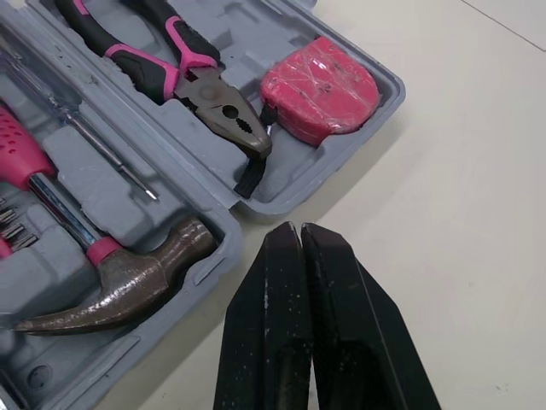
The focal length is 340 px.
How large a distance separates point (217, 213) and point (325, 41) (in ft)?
0.404

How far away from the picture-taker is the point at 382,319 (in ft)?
0.205

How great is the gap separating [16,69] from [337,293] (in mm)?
204

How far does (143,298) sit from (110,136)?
7.9cm

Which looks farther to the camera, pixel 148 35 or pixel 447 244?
pixel 148 35

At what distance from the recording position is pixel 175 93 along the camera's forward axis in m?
0.170

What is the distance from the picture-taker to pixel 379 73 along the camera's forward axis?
0.189m

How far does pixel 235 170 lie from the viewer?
0.517ft

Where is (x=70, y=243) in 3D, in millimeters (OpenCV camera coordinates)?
(-84, 15, 136)

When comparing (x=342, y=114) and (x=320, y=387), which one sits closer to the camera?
(x=320, y=387)

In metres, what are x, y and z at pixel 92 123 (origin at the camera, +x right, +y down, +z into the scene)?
(-0.088, -0.041, 0.159)

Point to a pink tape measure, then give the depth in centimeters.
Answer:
(320, 90), 17.6 centimeters

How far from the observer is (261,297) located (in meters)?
0.067

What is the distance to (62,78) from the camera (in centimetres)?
16.8

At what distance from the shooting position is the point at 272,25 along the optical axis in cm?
20.5

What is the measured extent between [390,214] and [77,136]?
0.157 metres

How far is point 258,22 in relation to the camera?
20.5 cm

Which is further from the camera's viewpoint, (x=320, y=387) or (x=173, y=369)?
(x=173, y=369)
